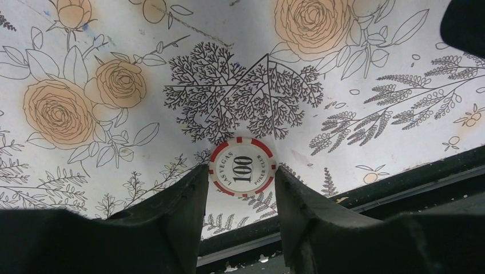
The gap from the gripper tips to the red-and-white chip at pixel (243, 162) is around 0.006 m.
